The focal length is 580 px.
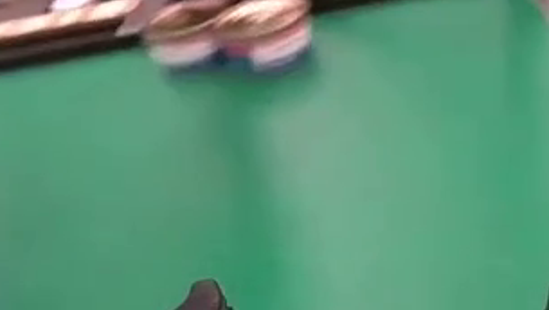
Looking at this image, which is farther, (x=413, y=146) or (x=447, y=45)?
(x=447, y=45)

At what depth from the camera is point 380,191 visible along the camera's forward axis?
14.83 inches

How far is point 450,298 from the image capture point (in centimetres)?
29.2

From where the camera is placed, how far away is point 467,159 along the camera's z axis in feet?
1.260

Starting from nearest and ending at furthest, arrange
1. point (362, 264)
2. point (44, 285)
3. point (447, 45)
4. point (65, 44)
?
point (362, 264) → point (44, 285) → point (447, 45) → point (65, 44)

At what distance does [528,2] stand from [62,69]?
0.500 m

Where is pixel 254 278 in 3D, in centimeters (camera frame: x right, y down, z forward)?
(-1.1, 7.3, 33.9)

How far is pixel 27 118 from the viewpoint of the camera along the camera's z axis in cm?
60.0

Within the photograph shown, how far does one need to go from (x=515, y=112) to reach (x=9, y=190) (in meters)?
0.401

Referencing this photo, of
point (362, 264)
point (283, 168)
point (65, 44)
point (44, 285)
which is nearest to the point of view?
point (362, 264)

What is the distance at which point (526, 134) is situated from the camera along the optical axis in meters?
0.391

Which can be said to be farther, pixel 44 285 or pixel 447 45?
pixel 447 45

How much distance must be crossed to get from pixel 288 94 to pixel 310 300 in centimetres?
24.0

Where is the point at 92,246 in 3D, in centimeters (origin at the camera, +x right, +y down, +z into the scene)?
(-12.2, 6.2, 40.3)

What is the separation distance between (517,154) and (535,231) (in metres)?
0.075

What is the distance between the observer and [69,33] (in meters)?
0.737

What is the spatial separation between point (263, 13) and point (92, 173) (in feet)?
0.691

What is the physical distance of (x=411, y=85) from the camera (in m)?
0.480

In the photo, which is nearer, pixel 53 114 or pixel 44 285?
pixel 44 285

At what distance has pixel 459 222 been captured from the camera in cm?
33.6

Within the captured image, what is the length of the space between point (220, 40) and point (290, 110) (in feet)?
0.393

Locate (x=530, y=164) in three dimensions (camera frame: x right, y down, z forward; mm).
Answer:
(165, 6, 363)

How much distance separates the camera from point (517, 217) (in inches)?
12.89
